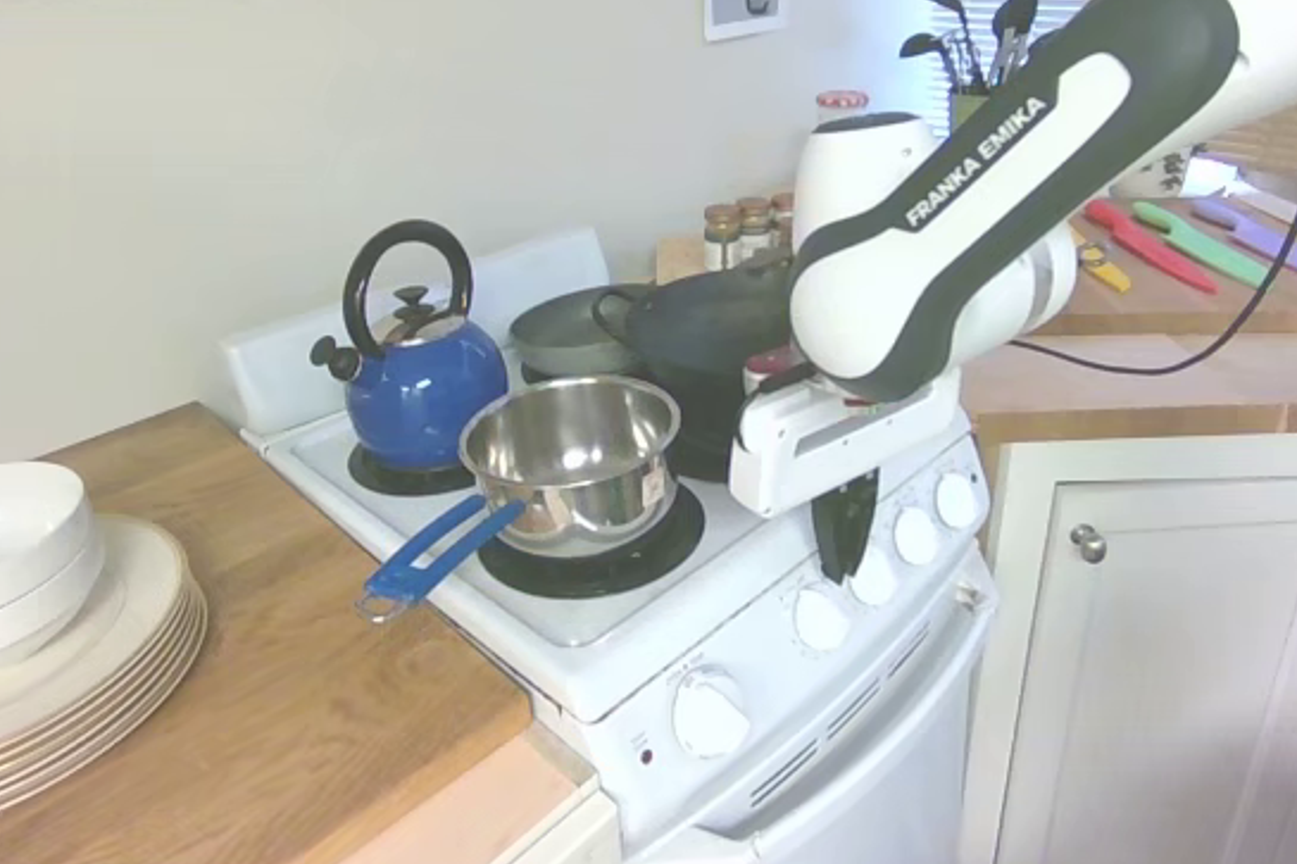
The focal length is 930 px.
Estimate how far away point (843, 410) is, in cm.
63.2
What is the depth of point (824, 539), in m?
0.704
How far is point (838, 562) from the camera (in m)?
0.701
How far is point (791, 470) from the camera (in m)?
0.619
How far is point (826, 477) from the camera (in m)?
0.642
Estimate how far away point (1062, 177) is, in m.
0.390
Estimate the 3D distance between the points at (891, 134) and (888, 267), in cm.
13.5
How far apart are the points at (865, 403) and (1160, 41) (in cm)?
32.0
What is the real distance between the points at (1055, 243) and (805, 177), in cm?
15.1
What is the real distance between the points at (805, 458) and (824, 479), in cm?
3.0
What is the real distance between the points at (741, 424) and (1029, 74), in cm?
28.7
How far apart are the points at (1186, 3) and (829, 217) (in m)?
0.249
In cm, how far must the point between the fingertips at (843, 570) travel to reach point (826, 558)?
1.7
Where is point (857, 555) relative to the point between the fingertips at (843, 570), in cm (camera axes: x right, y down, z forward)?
0.7, -1.5, -1.4
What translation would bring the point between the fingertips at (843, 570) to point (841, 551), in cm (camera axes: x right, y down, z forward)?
-0.8, -2.1, -2.5
